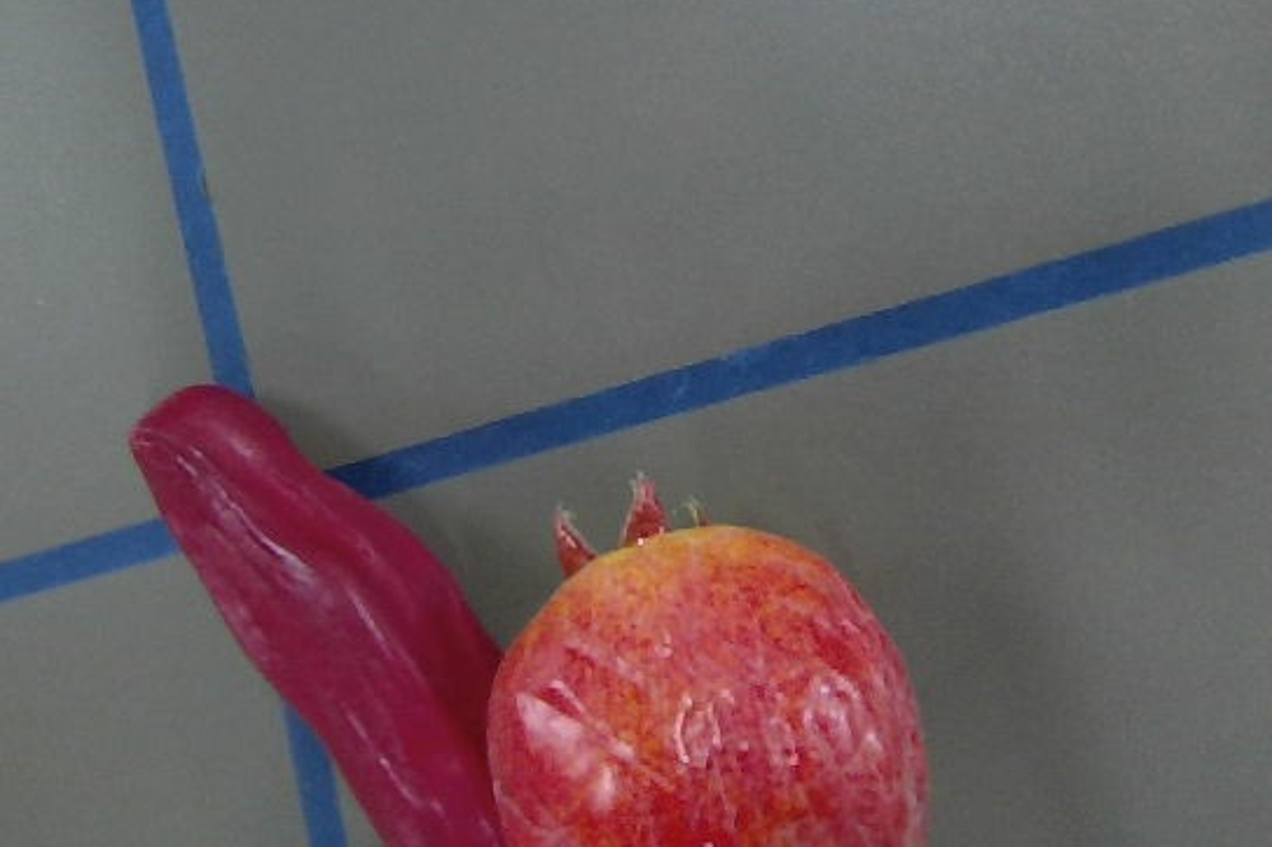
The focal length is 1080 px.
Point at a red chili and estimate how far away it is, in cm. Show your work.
Location: (333, 595)
Opposite edges: (263, 672), (429, 550)
Span in the image = sqrt((429 - 263)^2 + (672 - 550)^2) = 206 px
Actual span: about 4.3 cm
Depth = focal length * actual span / span in the image = 1080 * 4.3 / 206 = 22.5 cm
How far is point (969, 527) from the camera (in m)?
0.23
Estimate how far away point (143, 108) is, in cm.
28.5
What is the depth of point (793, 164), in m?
0.24
